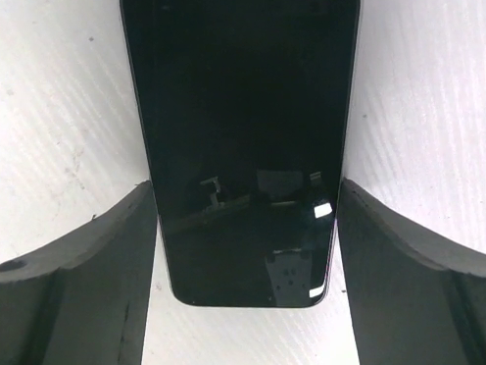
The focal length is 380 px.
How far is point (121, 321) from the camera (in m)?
0.10
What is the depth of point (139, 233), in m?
0.11
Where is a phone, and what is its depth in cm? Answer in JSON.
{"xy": [242, 49], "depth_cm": 11.7}
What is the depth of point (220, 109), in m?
0.13
